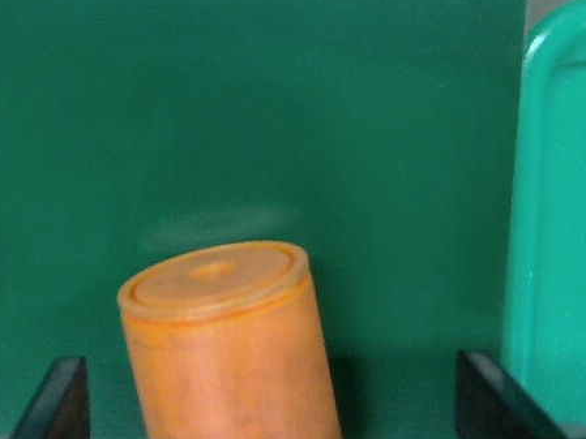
forward gap from the jaw tips along the gripper's pointing direction to the green tray near column 573, row 279 = 7.0 centimeters
lateral move to align with the orange cylinder near column 222, row 326 = Left by 1.2 centimeters
offset from gripper axis to the green tray near column 573, row 279 = Right by 12.1 centimeters, then up by 0.1 centimeters
gripper-frame up/down to the orange cylinder near column 222, row 326 = Up by 2.3 centimeters
the orange cylinder near column 222, row 326 range from camera = 13.0 centimeters
